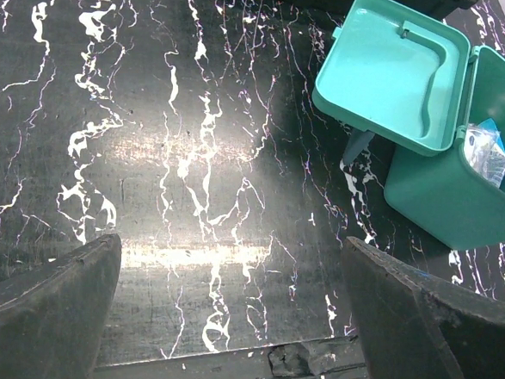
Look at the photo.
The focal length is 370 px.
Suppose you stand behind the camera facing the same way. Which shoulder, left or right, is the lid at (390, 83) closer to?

Right

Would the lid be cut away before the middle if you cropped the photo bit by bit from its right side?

Yes

